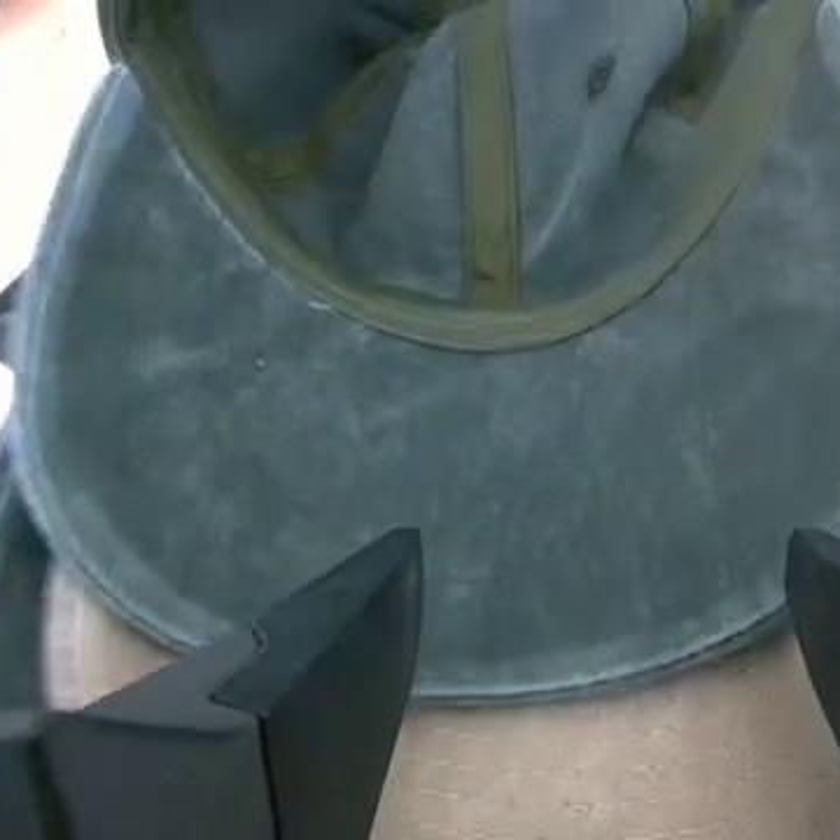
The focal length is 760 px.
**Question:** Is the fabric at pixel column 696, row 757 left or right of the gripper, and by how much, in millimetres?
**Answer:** 15 mm right

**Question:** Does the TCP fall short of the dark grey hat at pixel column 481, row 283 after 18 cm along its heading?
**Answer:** No

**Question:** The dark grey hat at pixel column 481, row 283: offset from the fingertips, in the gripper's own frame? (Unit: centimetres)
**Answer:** 2.4 cm left, 2.1 cm up, 9.7 cm forward

